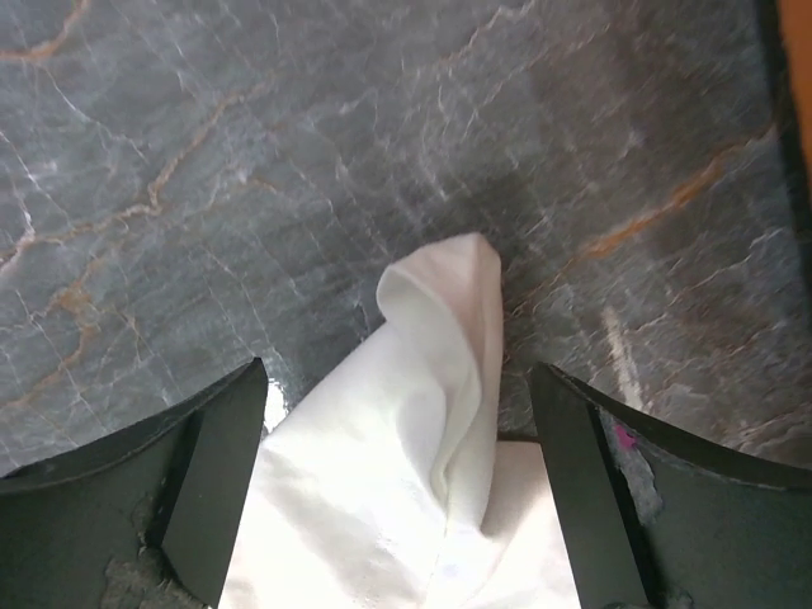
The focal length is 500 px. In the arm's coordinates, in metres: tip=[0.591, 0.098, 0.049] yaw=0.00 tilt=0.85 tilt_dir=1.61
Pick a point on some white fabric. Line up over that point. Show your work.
White fabric: at (387, 501)
Where the gripper would land: (397, 374)
Gap right in the picture ≈ -0.005 m
Gap up in the picture ≈ -0.051 m
Picture right, in the arm's axes = (cos(yaw), sin(yaw)) = (cos(0.00), sin(0.00)) = (1.000, 0.000)
Picture up, in the arm's axes = (-sin(yaw), cos(yaw)) = (0.000, 1.000)
Move = gap right · picture right + gap up · picture up = -0.005 · (1.000, 0.000) + (-0.051) · (0.000, 1.000) = (-0.005, -0.051) m
New position = tip + move = (0.591, 0.098) + (-0.005, -0.051) = (0.586, 0.047) m
Distance to move = √((-0.005)² + (-0.051)²) = 0.051 m
Lined up before moving (within 0.02 m)? 0.051 ≥ 0.02, so no
